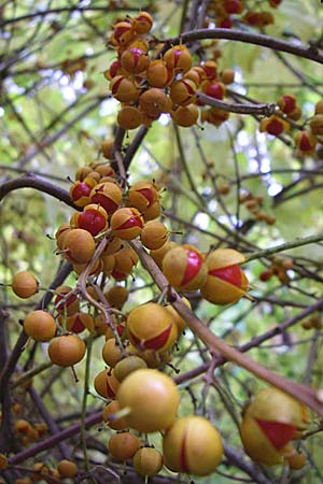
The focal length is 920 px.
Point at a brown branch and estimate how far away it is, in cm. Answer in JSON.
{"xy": [55, 439], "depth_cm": 31.4}
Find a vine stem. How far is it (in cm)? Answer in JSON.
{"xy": [85, 401], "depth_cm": 22.3}
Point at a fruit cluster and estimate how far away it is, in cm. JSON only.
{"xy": [160, 79], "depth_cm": 27.9}
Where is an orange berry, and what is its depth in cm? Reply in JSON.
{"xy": [40, 325], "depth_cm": 22.8}
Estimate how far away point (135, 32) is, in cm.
29.8
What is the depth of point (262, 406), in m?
0.187
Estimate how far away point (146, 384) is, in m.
0.181
